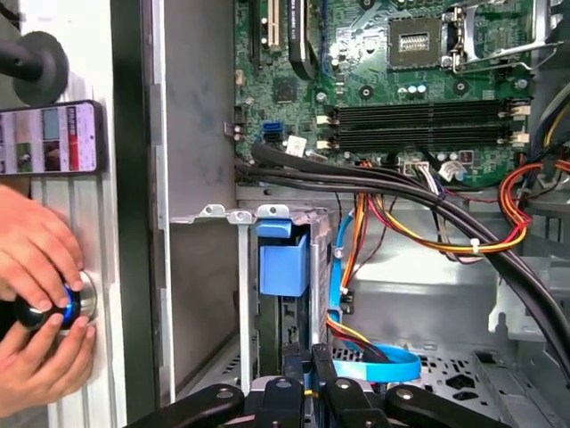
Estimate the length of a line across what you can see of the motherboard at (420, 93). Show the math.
True size ≈ 24.4 cm
Edges: (235, 93), (531, 93)
Size in pixels = 531 - 235 = 296 px
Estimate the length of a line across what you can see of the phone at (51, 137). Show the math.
True size ≈ 7.8 cm
Edges: (51, 104), (52, 174)
Size in pixels = sqrt((52 - 51)^2 + (174 - 104)^2) = 70 px
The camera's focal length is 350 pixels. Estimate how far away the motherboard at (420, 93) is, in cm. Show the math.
Depth = focal length * true size / size in pixels = 350 * 24.4 / 296 = 28.9 cm
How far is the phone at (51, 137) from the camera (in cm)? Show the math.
Depth = focal length * true size / size in pixels = 350 * 7.8 / 70 = 39.0 cm
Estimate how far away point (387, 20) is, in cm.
29.2
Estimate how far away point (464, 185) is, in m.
0.284
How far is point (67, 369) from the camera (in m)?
0.382
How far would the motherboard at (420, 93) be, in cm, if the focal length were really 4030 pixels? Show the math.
Depth = focal length * true size / size in pixels = 4030 * 24.4 / 296 = 332.2 cm
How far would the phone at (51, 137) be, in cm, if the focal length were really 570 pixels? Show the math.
Depth = focal length * true size / size in pixels = 570 * 7.8 / 70 = 63.5 cm
